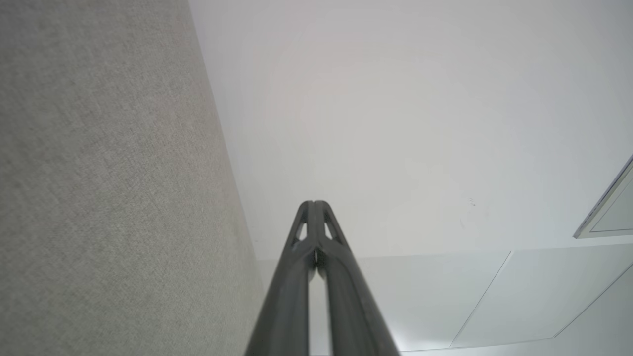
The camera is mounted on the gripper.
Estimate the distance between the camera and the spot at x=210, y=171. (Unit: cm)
~33.5 cm

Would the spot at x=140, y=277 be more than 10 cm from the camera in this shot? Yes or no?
yes

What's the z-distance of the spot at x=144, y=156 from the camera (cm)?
~20.2 cm

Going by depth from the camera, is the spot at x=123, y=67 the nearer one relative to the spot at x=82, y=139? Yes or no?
no

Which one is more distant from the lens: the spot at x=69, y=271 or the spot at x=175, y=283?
the spot at x=175, y=283

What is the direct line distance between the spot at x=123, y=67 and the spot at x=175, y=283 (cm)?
~19.7 cm

